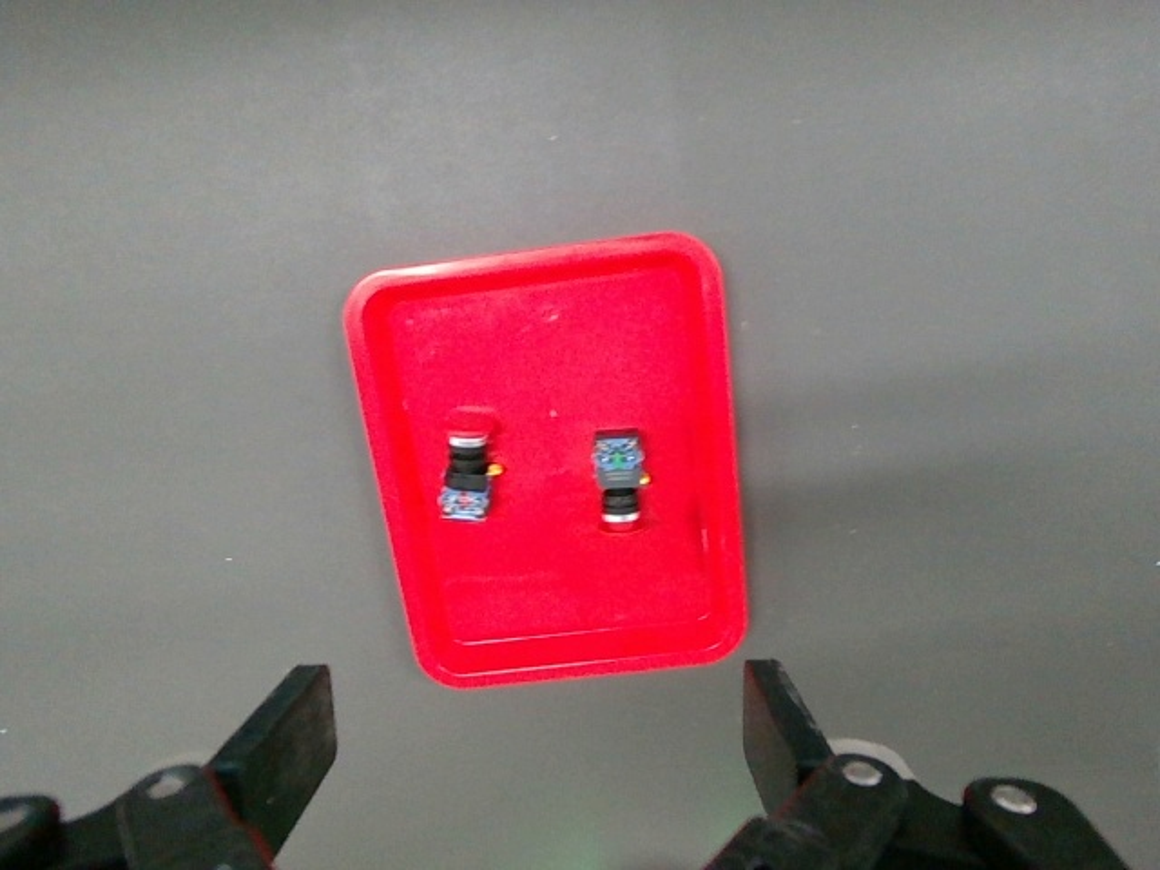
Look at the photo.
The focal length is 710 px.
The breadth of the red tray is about 0.267 m.
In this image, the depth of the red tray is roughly 0.522 m.
